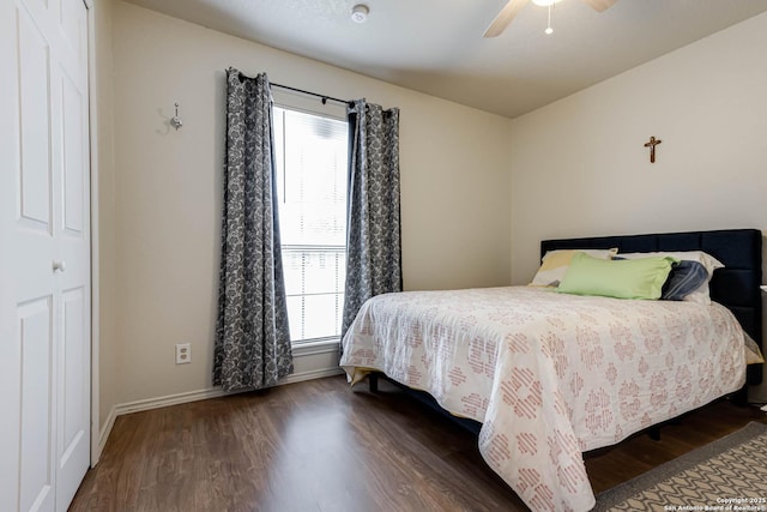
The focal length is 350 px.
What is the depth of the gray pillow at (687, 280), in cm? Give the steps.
Edge pixels: (665, 280), (707, 280)
Real size ≈ 25.8 cm
Size in pixels = 707 - 665 = 42 px
Depth = focal length * real size / size in pixels = 350 * 25.8 / 42 = 215.0 cm
